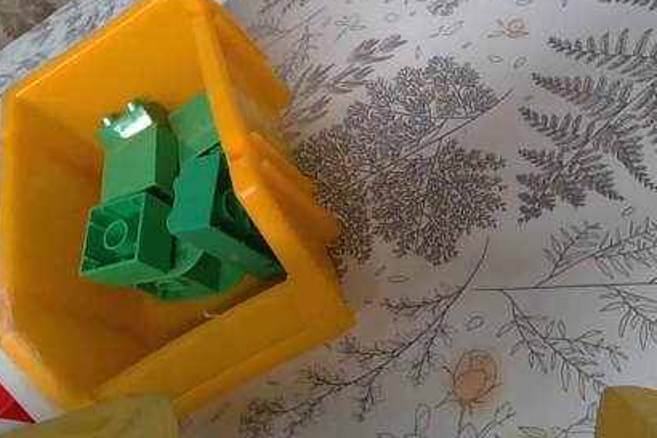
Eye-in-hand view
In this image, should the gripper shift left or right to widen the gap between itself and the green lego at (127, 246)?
Right.
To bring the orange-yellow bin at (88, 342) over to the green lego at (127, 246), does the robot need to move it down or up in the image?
Up.
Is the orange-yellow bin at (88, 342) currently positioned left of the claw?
Yes.
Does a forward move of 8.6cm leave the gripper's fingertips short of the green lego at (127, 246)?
Yes.
